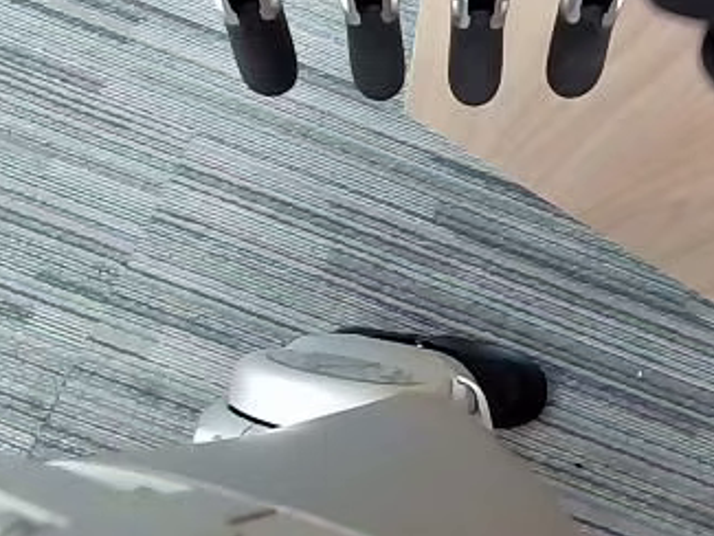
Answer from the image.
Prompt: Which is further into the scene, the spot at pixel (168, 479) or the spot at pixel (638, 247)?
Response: The spot at pixel (638, 247).

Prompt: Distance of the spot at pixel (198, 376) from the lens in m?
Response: ~0.559 m.

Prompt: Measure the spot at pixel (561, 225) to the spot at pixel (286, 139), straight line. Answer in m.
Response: ~0.257 m.

